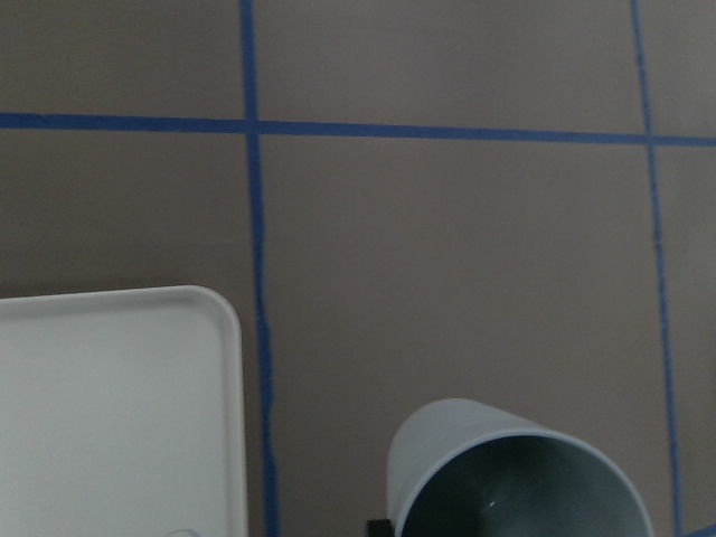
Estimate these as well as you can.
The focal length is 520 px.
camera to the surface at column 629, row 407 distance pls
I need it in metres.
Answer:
Estimated at 0.477 m.
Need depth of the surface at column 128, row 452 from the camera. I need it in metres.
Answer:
0.330 m.
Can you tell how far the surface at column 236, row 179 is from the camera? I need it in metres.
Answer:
It's 0.367 m away.
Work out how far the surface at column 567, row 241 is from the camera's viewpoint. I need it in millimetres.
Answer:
About 465 mm.
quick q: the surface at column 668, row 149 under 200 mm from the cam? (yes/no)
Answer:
No.
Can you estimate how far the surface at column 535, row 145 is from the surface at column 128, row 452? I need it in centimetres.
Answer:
approx 39.9 cm
